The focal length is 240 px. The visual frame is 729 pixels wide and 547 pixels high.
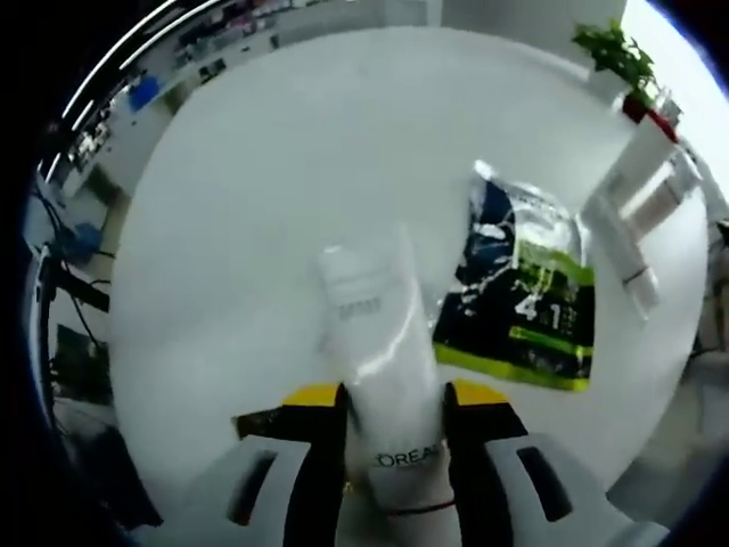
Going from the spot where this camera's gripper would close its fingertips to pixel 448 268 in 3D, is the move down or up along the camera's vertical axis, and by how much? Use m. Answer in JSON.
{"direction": "up", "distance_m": 0.058}

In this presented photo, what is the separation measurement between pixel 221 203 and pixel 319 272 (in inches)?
5.22

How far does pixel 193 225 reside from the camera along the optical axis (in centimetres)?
17.1

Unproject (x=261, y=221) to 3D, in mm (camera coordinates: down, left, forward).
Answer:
(-46, 99, 166)

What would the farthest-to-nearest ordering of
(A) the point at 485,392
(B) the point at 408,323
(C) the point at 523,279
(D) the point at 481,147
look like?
(D) the point at 481,147 → (C) the point at 523,279 → (B) the point at 408,323 → (A) the point at 485,392

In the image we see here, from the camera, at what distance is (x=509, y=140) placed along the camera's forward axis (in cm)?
20.3

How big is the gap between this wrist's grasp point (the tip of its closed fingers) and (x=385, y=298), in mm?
41

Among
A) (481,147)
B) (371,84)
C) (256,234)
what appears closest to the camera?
(256,234)

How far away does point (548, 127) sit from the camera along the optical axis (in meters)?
0.226

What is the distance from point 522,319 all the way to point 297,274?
0.145 meters

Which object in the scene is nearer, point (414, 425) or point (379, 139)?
point (414, 425)

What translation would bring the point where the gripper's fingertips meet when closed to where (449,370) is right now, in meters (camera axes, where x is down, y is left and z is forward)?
(0.000, -0.037, 0.002)

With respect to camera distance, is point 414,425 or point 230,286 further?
point 230,286

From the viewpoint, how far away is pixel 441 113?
0.718ft

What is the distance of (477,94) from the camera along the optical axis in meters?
0.247

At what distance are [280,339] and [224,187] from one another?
166mm

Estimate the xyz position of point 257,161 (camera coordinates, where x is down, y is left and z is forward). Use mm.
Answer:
(-119, 130, 195)

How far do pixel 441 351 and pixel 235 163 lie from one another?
26.3 cm

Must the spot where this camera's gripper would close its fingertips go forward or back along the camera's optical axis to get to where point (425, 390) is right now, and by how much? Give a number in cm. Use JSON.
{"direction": "back", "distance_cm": 2.4}

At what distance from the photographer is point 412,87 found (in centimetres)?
24.8

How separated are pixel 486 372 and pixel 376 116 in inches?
9.99

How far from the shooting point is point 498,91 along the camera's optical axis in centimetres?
25.8

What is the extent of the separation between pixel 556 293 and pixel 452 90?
291 millimetres

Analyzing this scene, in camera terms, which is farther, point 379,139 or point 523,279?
point 379,139

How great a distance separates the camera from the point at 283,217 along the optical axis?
16.7 centimetres

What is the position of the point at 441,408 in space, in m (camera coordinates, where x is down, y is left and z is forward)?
(0.059, -0.025, 0.099)

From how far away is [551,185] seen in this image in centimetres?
18.0
